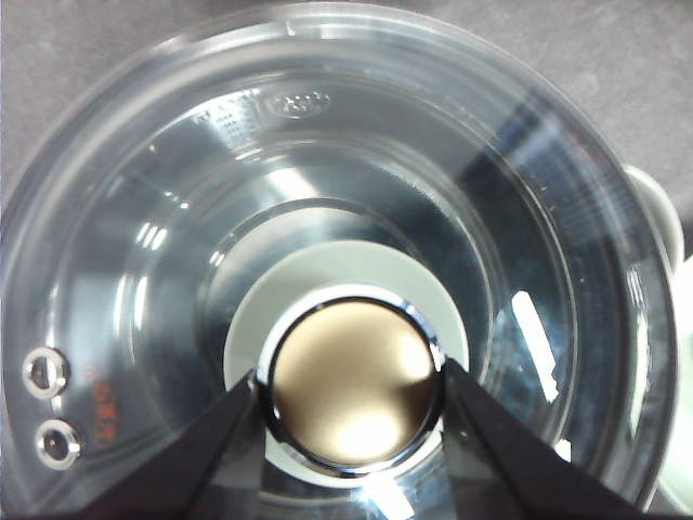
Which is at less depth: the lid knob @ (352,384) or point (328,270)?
the lid knob @ (352,384)

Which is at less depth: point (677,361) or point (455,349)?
point (455,349)

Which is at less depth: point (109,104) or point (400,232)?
point (109,104)

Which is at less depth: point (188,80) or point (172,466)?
point (172,466)

